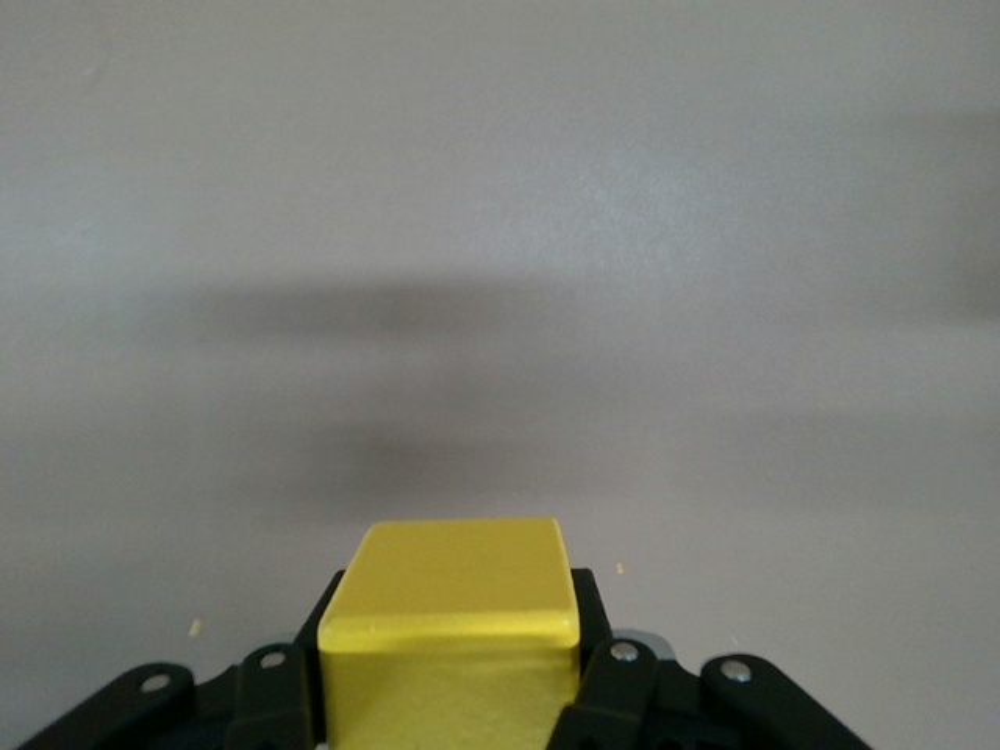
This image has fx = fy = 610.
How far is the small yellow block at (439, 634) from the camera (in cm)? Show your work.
Actual span ≈ 5.0 cm
Edge pixels: (317, 634), (578, 634)
Span in the image = 578 − 317 = 261 px
Distance from the camera = focal length × actual span / span in the image = 610 × 5.0 / 261 = 11.7 cm
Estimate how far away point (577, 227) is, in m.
0.30
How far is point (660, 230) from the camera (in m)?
0.30
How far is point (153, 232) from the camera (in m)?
0.31
